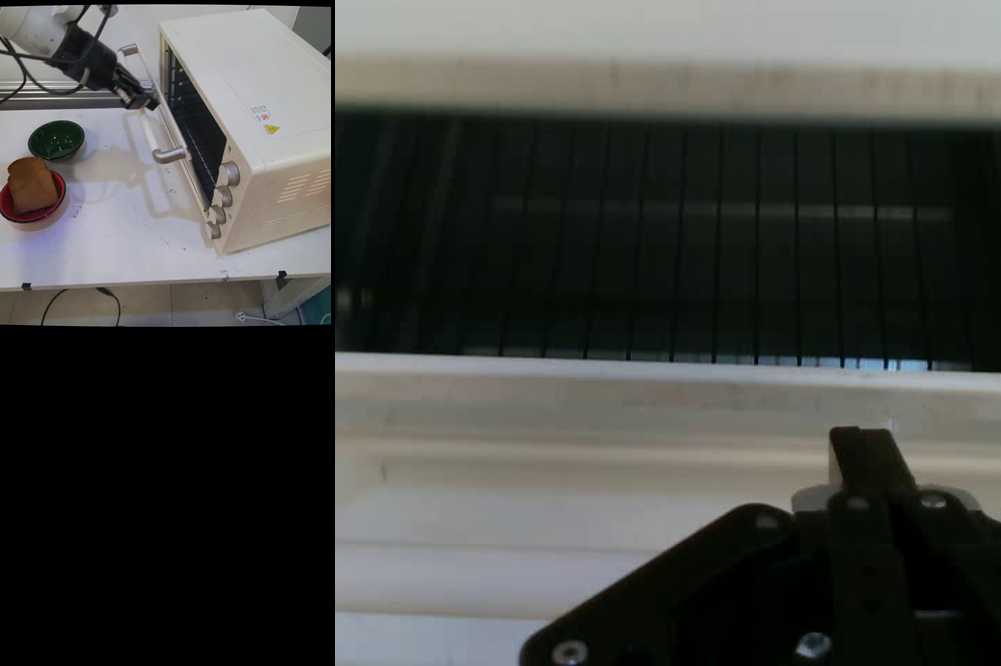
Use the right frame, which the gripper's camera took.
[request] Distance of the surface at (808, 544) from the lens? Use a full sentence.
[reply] The range from the camera to the surface at (808, 544) is 13.1 cm.
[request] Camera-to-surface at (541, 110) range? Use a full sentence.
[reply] Measured from the camera, the surface at (541, 110) is 22.2 cm away.
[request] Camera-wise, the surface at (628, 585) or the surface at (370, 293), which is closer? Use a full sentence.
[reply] For the surface at (628, 585) versus the surface at (370, 293), closer to the camera is the surface at (628, 585).
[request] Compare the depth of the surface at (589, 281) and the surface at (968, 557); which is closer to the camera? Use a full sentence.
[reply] Of the surface at (589, 281) and the surface at (968, 557), the one in front from the camera's view is the surface at (968, 557).
